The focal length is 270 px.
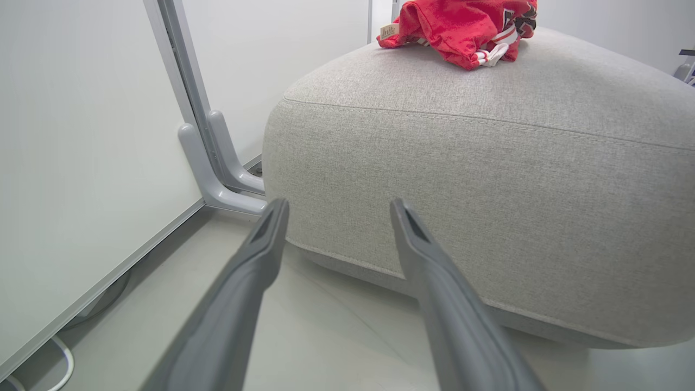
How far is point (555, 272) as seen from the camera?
0.875 ft

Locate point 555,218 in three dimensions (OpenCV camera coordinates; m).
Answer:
(0.193, 0.029, 0.243)

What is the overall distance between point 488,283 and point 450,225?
0.297 ft

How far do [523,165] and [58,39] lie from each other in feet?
1.84

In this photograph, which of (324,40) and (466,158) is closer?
(466,158)

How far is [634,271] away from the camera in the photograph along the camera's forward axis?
0.768 ft

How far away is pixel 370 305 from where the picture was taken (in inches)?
18.26

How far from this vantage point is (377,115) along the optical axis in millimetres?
287

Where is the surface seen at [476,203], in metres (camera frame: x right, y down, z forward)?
(0.129, 0.016, 0.265)

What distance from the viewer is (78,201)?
1.211ft

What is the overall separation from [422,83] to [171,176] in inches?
19.25

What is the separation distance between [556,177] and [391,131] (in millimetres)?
155

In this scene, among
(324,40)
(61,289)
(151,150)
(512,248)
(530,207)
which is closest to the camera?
(530,207)

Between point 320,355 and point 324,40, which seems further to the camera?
point 324,40

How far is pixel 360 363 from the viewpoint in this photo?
0.39 m

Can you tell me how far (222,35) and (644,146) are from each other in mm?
689

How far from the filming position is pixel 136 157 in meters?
0.44

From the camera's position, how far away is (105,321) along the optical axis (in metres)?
0.44

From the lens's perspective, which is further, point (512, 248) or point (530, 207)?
point (512, 248)

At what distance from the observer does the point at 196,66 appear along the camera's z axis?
1.698 ft

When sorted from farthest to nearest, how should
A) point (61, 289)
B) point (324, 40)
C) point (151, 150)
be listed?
point (324, 40) > point (151, 150) > point (61, 289)

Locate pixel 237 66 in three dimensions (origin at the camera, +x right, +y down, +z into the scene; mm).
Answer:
(-259, -284, 617)

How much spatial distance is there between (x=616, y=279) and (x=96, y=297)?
0.75 m
